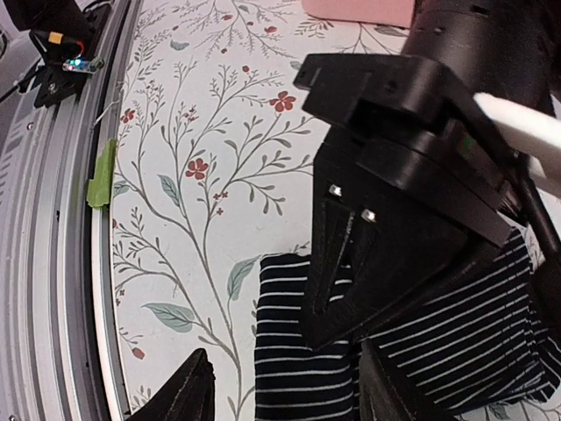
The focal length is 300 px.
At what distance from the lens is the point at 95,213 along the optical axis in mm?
205

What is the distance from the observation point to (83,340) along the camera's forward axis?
16.2 cm

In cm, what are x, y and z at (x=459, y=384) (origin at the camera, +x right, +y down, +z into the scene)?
(9.2, 9.1, 11.8)

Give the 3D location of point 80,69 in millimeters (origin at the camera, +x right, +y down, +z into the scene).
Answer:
(-211, -145, 240)

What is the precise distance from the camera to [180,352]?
0.476 feet

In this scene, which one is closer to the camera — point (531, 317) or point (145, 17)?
point (531, 317)

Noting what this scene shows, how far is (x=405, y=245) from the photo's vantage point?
0.077 meters

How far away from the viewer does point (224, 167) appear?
188 mm

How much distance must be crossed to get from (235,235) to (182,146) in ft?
0.255

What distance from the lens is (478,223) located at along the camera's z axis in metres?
0.073

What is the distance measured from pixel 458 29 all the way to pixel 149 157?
0.197 meters

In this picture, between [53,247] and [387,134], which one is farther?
[53,247]

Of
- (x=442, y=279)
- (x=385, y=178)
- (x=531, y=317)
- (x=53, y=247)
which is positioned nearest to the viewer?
(x=385, y=178)

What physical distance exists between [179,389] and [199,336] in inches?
3.42

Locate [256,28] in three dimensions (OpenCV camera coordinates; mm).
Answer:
(-24, -170, 247)

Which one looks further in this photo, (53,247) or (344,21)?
(344,21)

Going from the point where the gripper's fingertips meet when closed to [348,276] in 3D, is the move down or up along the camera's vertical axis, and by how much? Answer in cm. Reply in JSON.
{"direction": "up", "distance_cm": 2.2}

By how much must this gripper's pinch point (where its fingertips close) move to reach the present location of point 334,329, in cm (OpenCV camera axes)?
(1.9, -0.6, 1.4)

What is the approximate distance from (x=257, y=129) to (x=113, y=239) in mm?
122

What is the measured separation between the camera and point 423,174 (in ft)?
0.189

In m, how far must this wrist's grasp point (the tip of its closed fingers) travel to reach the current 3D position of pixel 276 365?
0.031

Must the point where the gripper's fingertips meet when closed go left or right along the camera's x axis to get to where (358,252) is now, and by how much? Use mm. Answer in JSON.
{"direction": "right", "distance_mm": 32}

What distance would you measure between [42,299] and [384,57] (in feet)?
0.799

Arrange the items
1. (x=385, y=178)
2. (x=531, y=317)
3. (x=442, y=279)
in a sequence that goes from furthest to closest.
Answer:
(x=531, y=317) > (x=442, y=279) > (x=385, y=178)

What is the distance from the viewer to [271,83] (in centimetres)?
21.4

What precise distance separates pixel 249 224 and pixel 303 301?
0.204ft

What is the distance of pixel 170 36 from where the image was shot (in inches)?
10.20
